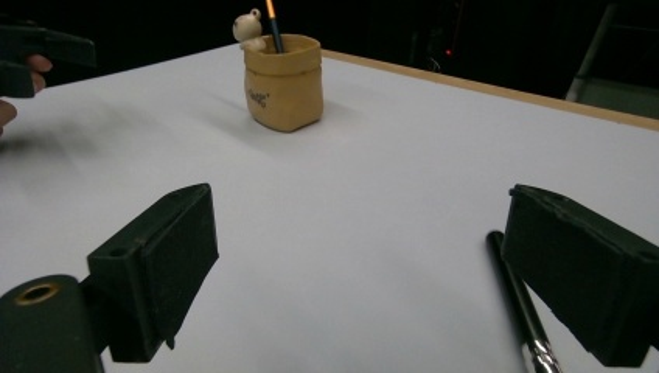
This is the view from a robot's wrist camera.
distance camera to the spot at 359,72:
49 centimeters
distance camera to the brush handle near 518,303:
16 centimeters
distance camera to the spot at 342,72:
49 centimeters
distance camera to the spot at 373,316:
17 centimeters
